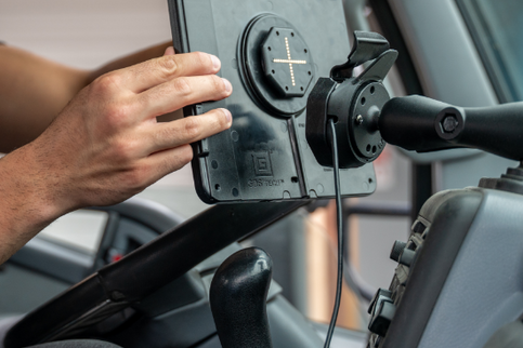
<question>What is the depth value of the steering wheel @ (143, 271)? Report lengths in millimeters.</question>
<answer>It's 772 millimeters away.</answer>
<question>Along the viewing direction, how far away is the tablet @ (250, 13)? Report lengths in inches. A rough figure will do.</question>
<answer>Its depth is about 31 inches.</answer>
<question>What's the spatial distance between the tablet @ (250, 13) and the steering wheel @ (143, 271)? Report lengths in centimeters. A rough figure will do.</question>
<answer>I'd say 22 centimeters.</answer>
